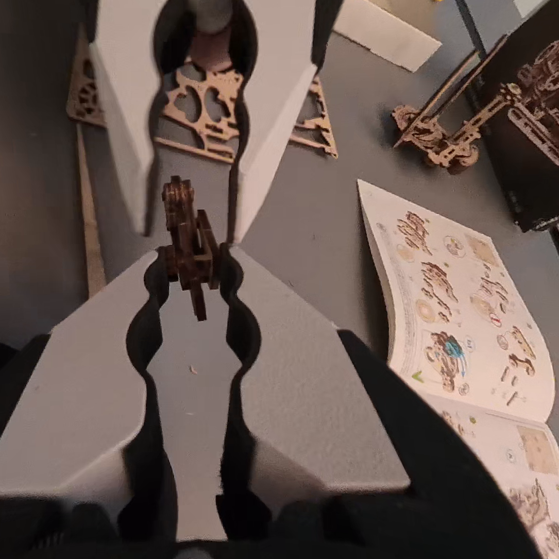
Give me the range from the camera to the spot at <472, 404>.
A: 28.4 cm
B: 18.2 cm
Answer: A
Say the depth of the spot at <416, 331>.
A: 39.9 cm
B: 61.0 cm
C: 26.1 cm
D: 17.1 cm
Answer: C
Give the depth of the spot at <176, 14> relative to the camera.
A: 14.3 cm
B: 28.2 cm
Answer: A
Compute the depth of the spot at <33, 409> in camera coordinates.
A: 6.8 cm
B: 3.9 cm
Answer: A
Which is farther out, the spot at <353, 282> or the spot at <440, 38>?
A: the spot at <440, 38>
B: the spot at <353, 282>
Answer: A
